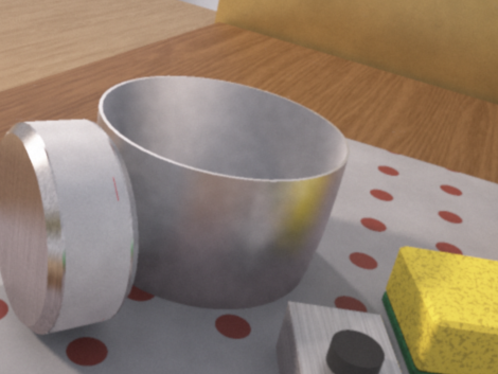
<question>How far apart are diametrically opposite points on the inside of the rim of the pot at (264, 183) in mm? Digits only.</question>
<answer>125</answer>
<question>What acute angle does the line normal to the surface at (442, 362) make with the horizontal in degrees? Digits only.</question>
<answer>0</answer>
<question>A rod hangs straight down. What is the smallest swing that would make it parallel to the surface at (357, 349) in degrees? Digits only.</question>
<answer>90</answer>
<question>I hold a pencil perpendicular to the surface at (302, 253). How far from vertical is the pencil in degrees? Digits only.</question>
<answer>85</answer>
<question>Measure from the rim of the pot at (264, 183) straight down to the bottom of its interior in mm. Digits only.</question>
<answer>69</answer>
